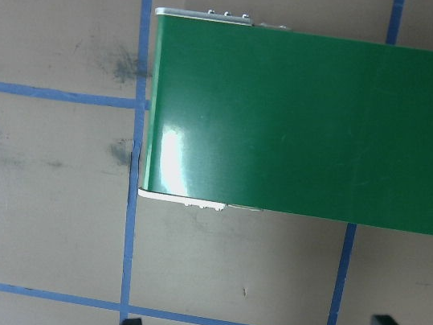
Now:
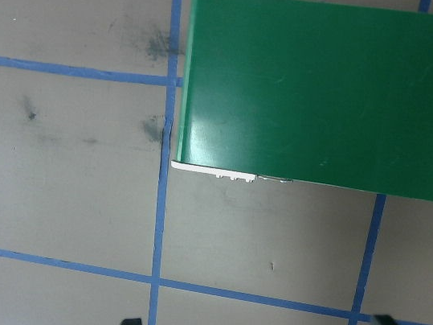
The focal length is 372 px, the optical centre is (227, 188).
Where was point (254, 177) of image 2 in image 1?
[223, 206]
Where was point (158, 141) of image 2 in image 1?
[126, 165]
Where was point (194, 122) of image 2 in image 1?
[162, 150]
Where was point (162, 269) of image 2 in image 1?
[131, 296]
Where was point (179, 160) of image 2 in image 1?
[146, 188]
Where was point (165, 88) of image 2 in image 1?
[133, 110]
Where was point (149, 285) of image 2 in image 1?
[117, 312]
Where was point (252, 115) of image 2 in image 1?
[221, 143]
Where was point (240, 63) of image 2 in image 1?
[208, 91]
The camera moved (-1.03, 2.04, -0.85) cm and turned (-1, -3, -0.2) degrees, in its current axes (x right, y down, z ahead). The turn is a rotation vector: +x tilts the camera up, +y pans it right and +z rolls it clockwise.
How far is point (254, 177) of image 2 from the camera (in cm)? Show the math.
Same point in image 1: (223, 206)
Lens distortion: small
With the camera's turn undone = (223, 206) rotated by (1, 3, 0.2) degrees = (242, 200)
Parallax in y = 200 - 177 = 23 px
Pixels from centre = 200 - 188 = 12 px
Depth = (focal length * move down - pixels from centre * move ahead) / parallax = (372 * 2.04 - 12 * (-0.85)) / 23 = (758.88 - (-10.2)) / 23 = 769.08 / 23 = 33.4 cm
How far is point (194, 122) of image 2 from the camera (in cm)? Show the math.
Same point in image 1: (162, 150)
Lens distortion: small
With the camera's turn undone = (162, 150) rotated by (1, 3, 0.2) degrees = (182, 144)
Parallax in y = 144 - 122 = 22 px
Pixels from centre = 144 - 188 = -44 px
Depth = (focal length * move down - pixels from centre * move ahead) / parallax = (372 * 2.04 - (-44) * (-0.85)) / 22 = (758.88 - 37.4) / 22 = 721.48 / 22 = 32.8 cm
